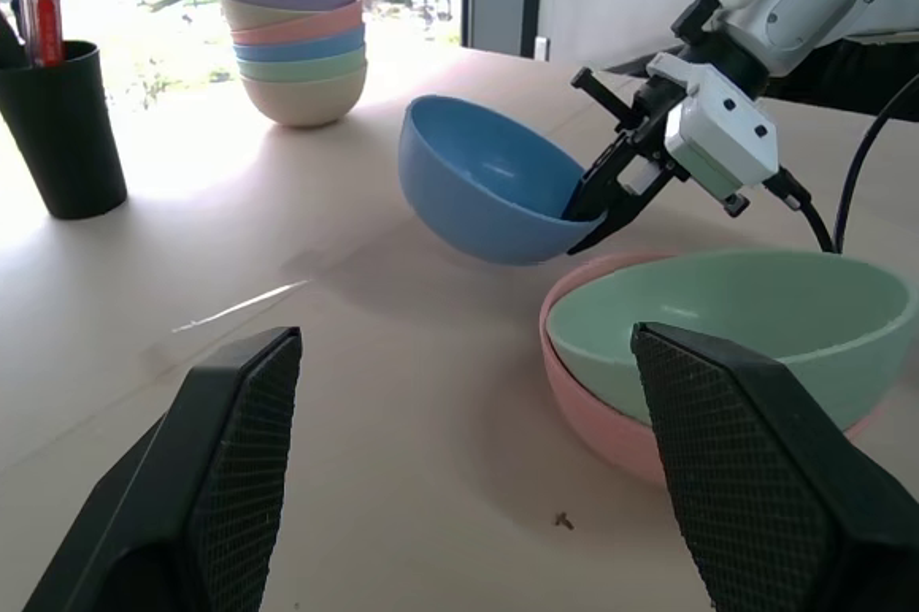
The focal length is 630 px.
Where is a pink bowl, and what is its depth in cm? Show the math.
Pixel: (321, 26)
Edge pixels: (237, 44), (360, 14)
Span in pixels = √((360 − 237)² + (44 − 14)²) = 127 px
Physical span ≈ 11.4 cm
Depth = focal length × physical span / span in pixels = 630 × 11.4 / 127 = 56.6 cm
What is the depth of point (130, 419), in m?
0.307
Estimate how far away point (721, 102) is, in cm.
26.1
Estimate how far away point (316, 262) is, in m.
0.415
